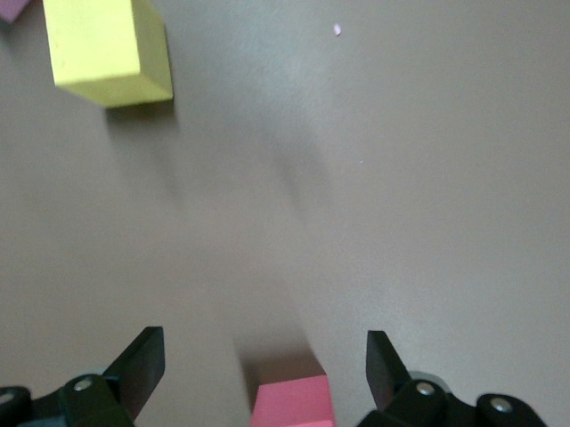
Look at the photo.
If you listed the objects in the order a Hebrew reader scans a line, which comes first, the yellow block at (108, 44) or the bright pink cube at (297, 402)?
Answer: The bright pink cube
To move the yellow block at (108, 44) toward the middle of the image, do I slide it left or right?
Answer: Right
